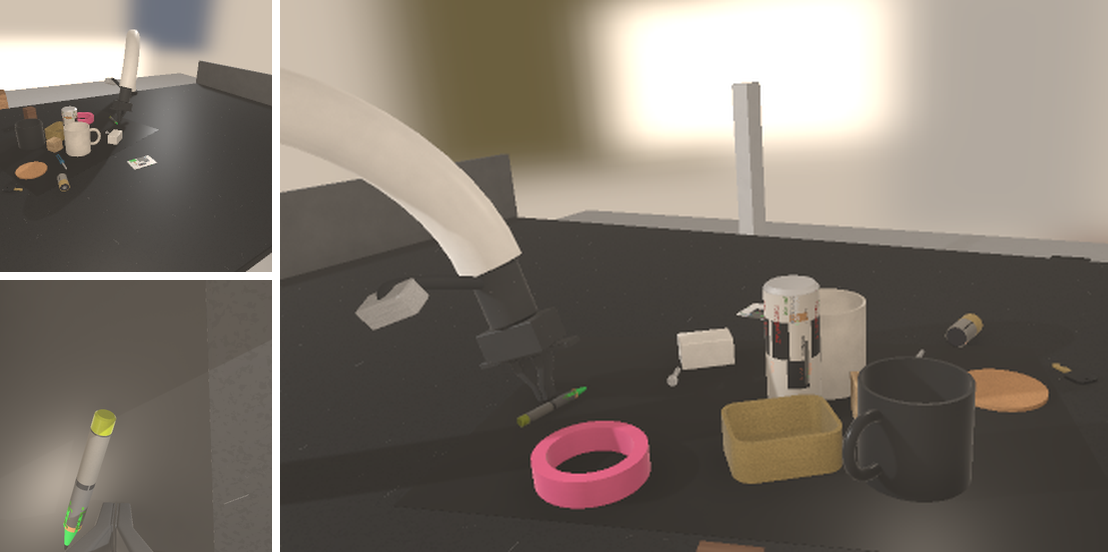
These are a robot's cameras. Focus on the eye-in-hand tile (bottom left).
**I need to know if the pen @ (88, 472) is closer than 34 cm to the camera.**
Yes.

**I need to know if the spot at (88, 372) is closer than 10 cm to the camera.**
No.

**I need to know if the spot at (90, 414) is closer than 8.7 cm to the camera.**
No.

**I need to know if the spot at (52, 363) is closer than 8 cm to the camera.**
No.

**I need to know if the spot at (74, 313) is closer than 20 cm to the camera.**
Yes.

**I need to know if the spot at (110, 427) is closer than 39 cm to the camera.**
Yes.

